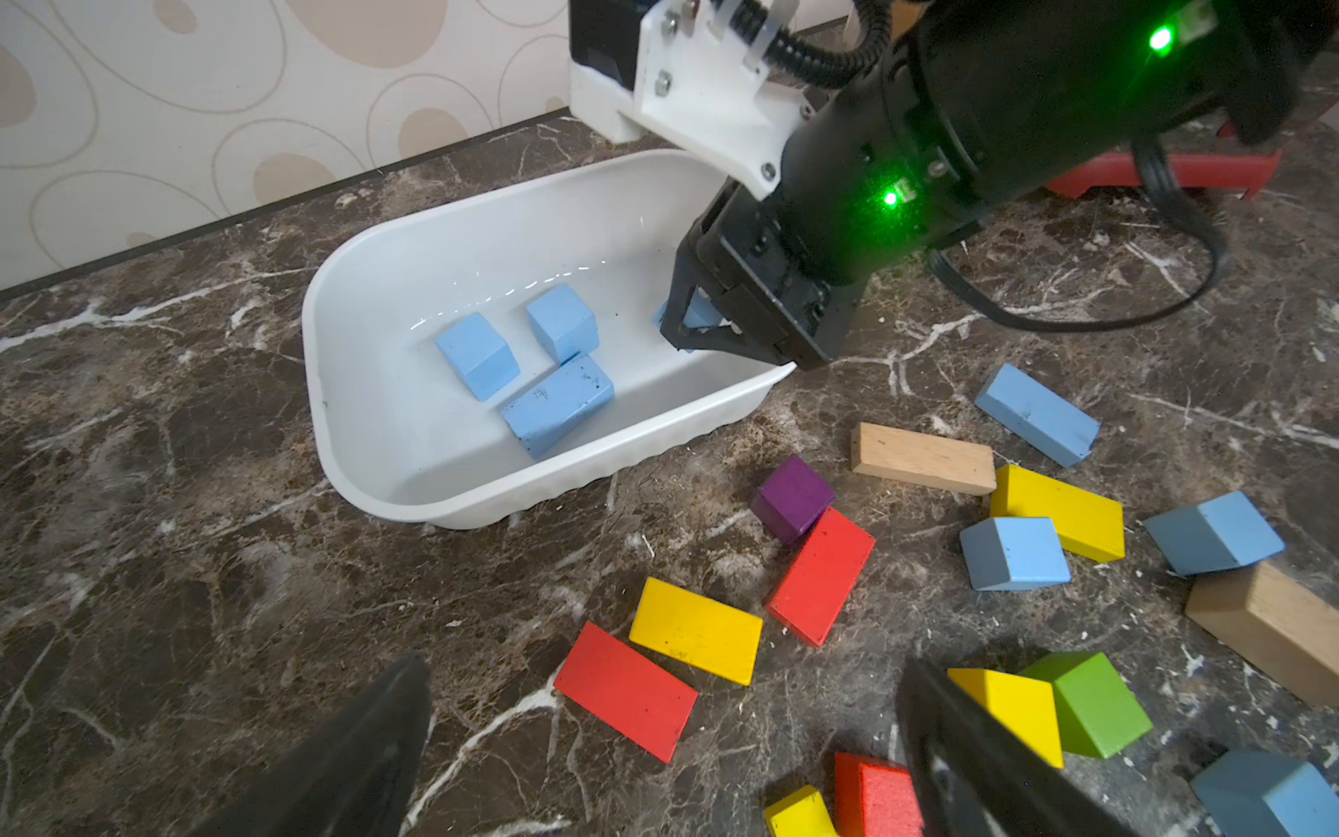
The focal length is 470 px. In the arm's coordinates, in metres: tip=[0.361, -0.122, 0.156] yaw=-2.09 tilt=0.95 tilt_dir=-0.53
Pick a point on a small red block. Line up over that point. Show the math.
Small red block: at (630, 692)
Spot straight below the gripper: (661, 681)
Gap right in the image ~ -0.014 m
Gap up in the image ~ -0.003 m
Image right, in the arm's axes = (cos(yaw), sin(yaw)) = (cos(-2.09), sin(-2.09)) = (-0.496, -0.868)
Image up, in the arm's axes = (-sin(yaw), cos(yaw)) = (0.868, -0.496)
Move = gap right * image right + gap up * image up = -0.014 * (-0.496, -0.868) + (-0.003) * (0.868, -0.496) = (0.004, 0.014) m
Target = tip + move = (0.361, -0.122) + (0.004, 0.014) = (0.365, -0.108) m
Distance to move = sqrt(0.004**2 + 0.014**2) = 0.015 m
Lined up before the move (within 0.02 m)? 0.015 < 0.02, so yes
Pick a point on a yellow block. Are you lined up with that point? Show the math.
Yellow block: at (685, 626)
Spot straight below the gripper: (661, 681)
Gap right in the image ~ 0.012 m
Gap up in the image ~ 0.022 m
Image right, in the arm's axes = (cos(yaw), sin(yaw)) = (cos(-2.09), sin(-2.09)) = (-0.496, -0.868)
Image up, in the arm's axes = (-sin(yaw), cos(yaw)) = (0.868, -0.496)
Move = gap right * image right + gap up * image up = 0.012 * (-0.496, -0.868) + 0.022 * (0.868, -0.496) = (0.013, -0.021) m
Target = tip + move = (0.361, -0.122) + (0.013, -0.021) = (0.374, -0.143) m
Distance to move = sqrt(0.013**2 + (-0.021)**2) = 0.025 m
Lined up (within 0.02 m)? 0.025 >= 0.02, so no
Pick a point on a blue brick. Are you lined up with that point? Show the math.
Blue brick: at (1057, 428)
Spot straight below the gripper: (661, 681)
Gap right in the image ~ 0.231 m
Gap up in the image ~ 0.122 m
Image right, in the arm's axes = (cos(yaw), sin(yaw)) = (cos(-2.09), sin(-2.09)) = (-0.496, -0.868)
Image up, in the arm's axes = (-sin(yaw), cos(yaw)) = (0.868, -0.496)
Move = gap right * image right + gap up * image up = 0.231 * (-0.496, -0.868) + 0.122 * (0.868, -0.496) = (-0.009, -0.261) m
Target = tip + move = (0.361, -0.122) + (-0.009, -0.261) = (0.352, -0.383) m
Distance to move = sqrt((-0.009)**2 + (-0.261)**2) = 0.261 m
Lined up (within 0.02 m)? 0.261 >= 0.02, so no
